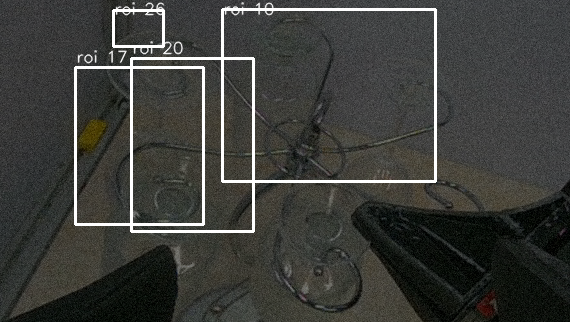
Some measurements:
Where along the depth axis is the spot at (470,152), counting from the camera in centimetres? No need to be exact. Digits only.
89
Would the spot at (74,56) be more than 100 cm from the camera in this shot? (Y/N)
N
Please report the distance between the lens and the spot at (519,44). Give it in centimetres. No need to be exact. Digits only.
75
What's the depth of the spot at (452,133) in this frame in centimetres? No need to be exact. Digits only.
87
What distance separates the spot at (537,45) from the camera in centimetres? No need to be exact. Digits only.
74
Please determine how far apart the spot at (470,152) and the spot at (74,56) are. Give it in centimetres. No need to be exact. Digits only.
60
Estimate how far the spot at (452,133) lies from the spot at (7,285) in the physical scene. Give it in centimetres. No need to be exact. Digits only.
64
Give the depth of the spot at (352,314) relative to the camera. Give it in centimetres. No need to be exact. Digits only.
67
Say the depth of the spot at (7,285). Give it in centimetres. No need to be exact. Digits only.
62
